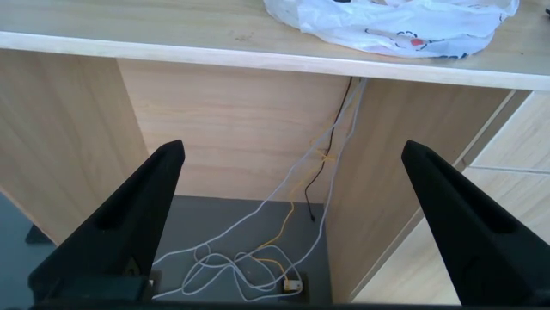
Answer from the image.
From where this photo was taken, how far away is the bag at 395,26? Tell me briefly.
The bag at 395,26 lies at roughly 30.1 centimeters from the camera.
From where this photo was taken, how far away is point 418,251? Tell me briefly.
Point 418,251 lies at roughly 59.6 centimeters from the camera.
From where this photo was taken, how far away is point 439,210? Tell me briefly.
Point 439,210 lies at roughly 10.3 centimeters from the camera.
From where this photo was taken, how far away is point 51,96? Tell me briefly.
Point 51,96 lies at roughly 53.9 centimeters from the camera.
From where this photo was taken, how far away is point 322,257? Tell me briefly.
Point 322,257 lies at roughly 107.3 centimeters from the camera.
